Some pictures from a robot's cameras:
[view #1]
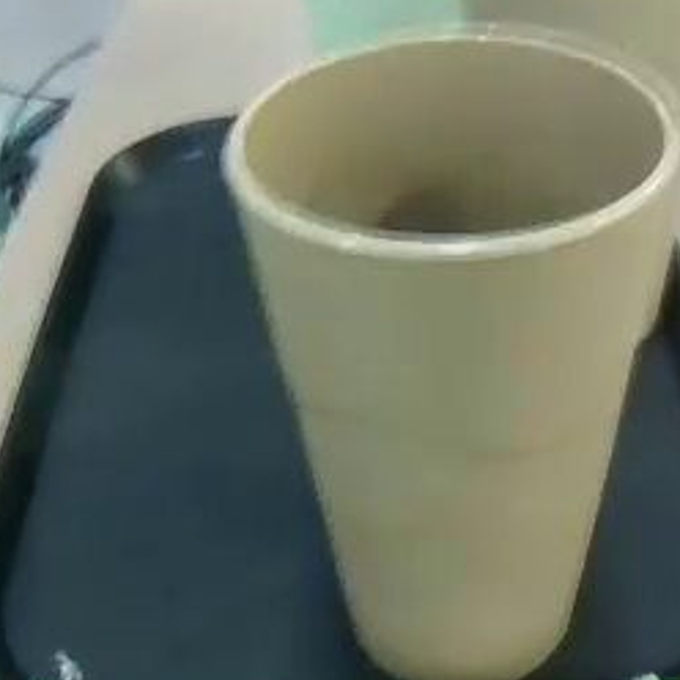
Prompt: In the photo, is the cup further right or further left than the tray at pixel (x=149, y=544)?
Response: right

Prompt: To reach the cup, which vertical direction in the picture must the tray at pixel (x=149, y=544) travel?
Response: up

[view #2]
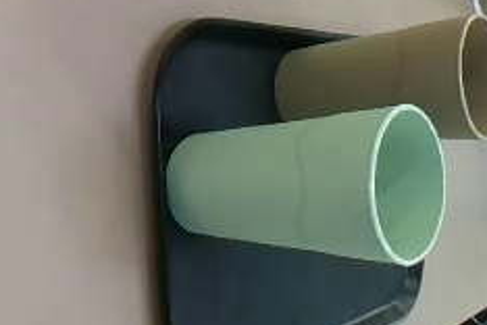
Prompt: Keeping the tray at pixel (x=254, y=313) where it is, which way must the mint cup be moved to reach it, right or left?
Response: left

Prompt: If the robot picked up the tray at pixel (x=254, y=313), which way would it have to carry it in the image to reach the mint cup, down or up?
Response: up

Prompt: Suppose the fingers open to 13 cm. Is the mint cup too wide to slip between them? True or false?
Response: false

